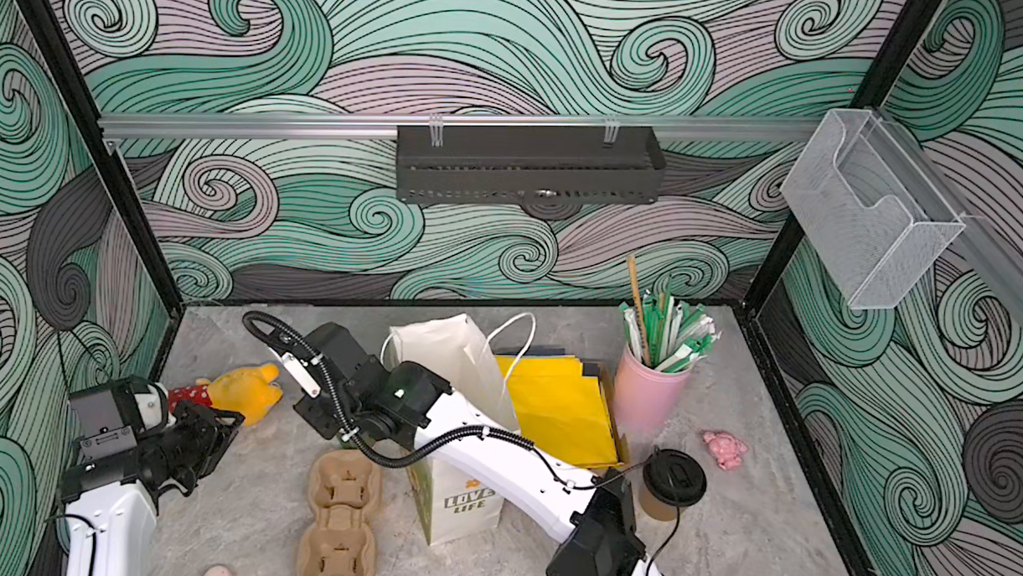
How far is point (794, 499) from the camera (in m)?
0.966
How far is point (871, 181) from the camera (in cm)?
93.9
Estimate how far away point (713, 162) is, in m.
1.031
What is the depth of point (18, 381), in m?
0.824
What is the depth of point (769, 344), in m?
1.235
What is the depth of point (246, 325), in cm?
67.3
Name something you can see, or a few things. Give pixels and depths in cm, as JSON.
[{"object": "small pink toy", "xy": [727, 450], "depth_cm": 97.4}, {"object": "wrapped straws bundle", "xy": [667, 334], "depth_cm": 96.3}, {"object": "pink straw holder cup", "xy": [647, 399], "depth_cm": 101.6}]
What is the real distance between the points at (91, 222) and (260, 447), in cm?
45.8
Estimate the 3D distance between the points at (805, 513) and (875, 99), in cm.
64.0
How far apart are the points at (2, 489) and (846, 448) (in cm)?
126.0
